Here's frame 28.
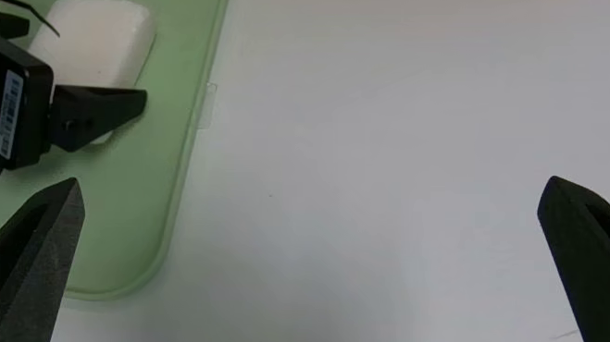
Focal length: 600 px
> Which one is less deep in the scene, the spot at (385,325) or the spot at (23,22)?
the spot at (385,325)
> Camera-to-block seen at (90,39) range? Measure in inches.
13.2 inches
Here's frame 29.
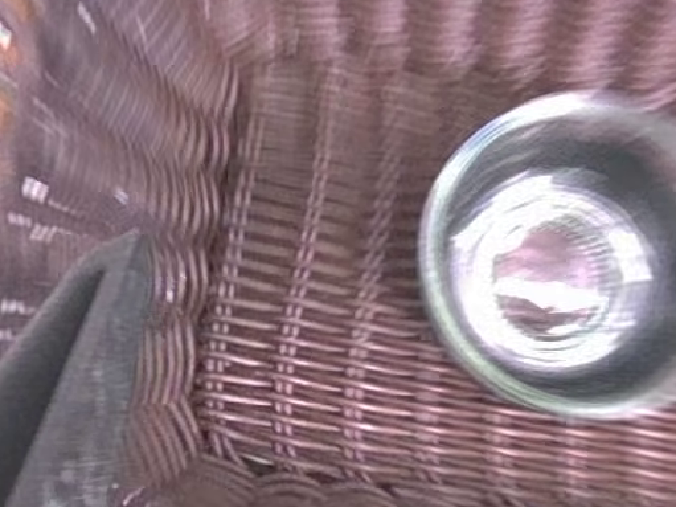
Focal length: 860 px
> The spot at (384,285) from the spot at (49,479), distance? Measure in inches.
7.4 inches
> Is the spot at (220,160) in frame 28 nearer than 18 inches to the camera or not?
yes
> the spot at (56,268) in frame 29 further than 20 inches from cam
no
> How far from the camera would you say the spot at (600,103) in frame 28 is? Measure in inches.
13.3 inches
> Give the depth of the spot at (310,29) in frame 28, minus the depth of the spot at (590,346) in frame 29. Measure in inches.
5.2 inches
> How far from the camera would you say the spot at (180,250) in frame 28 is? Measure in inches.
12.1 inches
